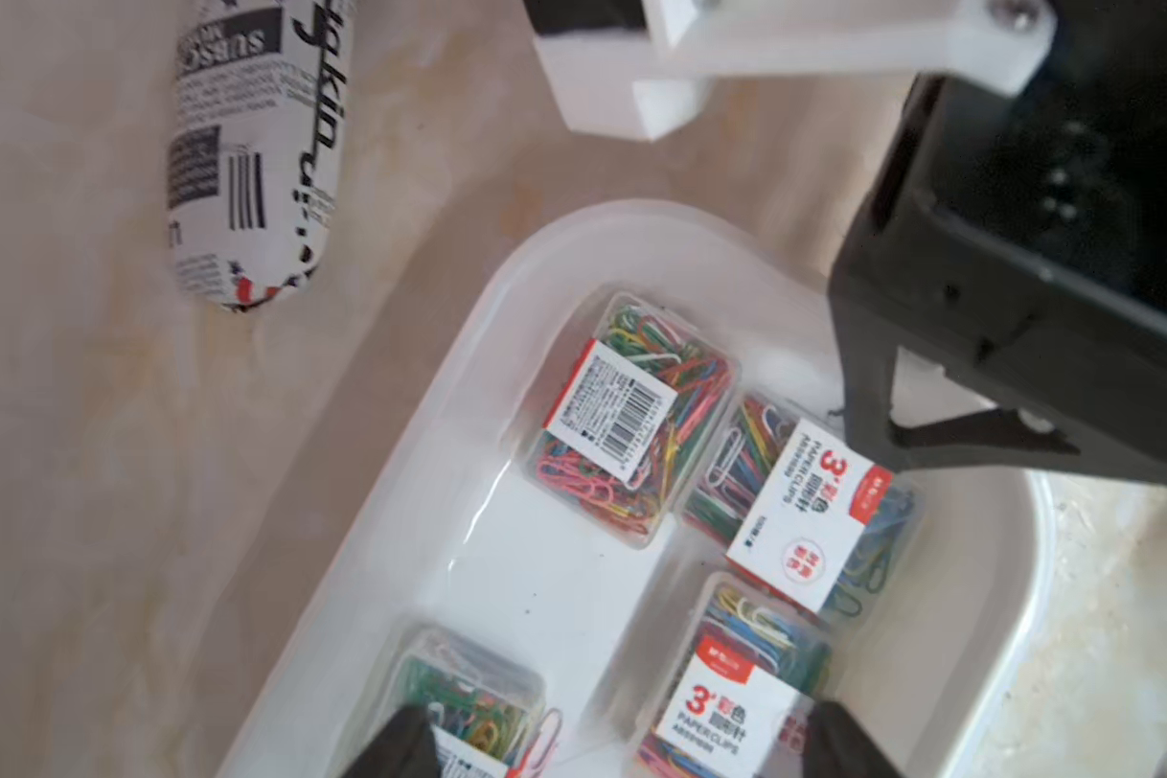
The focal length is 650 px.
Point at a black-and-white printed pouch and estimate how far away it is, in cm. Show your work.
Location: (262, 73)
Opposite edges: (174, 70), (348, 87)
Size in pixels = √((348 - 174)² + (87 - 70)²) = 175 px
Real size ≈ 6.0 cm
Depth = focal length × real size / size in pixels = 650 × 6.0 / 175 = 22.3 cm
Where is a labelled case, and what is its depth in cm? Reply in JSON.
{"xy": [719, 720], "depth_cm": 19.9}
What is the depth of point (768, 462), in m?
0.22
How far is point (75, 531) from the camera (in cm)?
24.9
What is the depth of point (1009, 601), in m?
0.17
